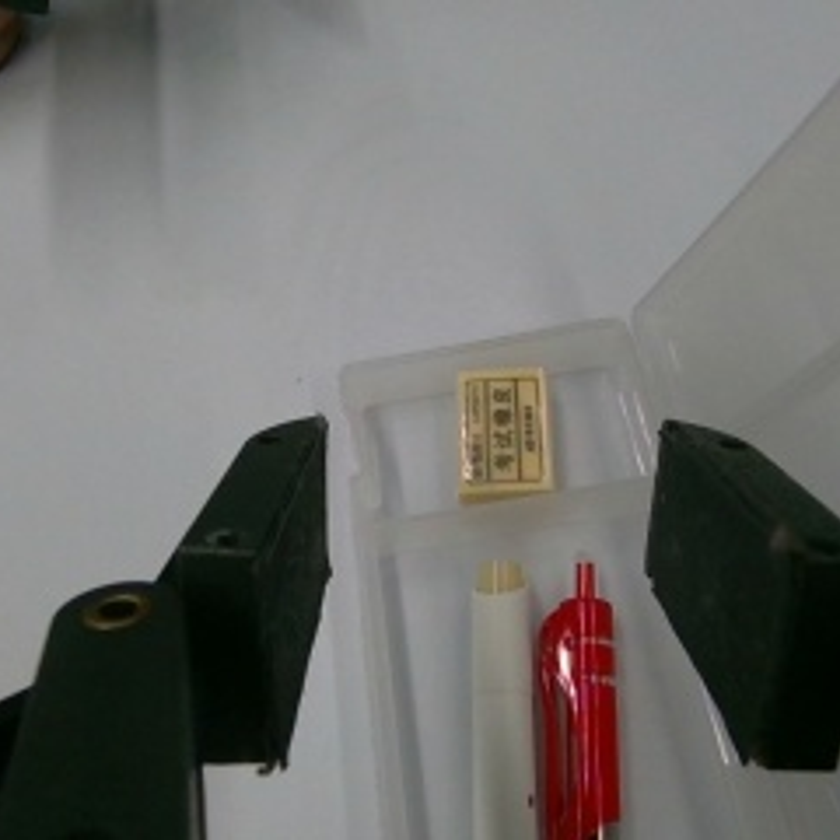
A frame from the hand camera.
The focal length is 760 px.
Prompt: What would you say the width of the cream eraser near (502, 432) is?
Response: around 2.1 centimeters

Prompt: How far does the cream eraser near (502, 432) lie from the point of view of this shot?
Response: around 18.0 centimeters

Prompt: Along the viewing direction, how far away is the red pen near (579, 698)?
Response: around 15.4 centimeters

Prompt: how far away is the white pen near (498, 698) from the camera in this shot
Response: around 15.7 centimeters

